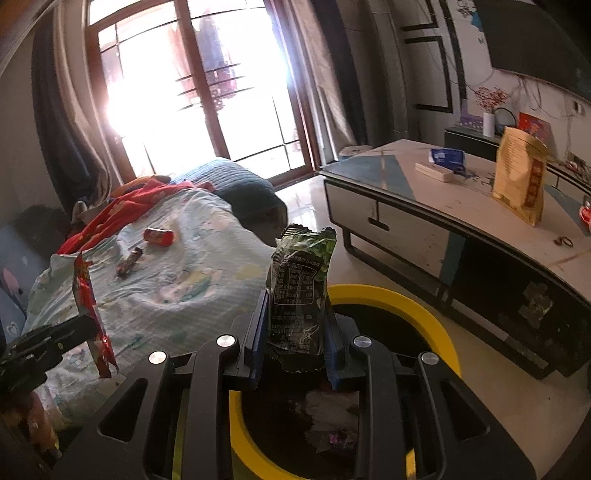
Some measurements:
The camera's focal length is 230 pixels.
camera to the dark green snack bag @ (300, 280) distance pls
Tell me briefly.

Looking through the camera, the dark green snack bag @ (300, 280) is about 110mm away.

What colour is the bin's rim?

Bright yellow

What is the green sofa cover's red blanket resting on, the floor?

No, the red blanket is lying on top of the light patterned cover, not on the floor.

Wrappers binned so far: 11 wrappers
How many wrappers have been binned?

11 wrappers

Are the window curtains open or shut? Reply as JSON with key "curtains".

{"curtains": "open"}

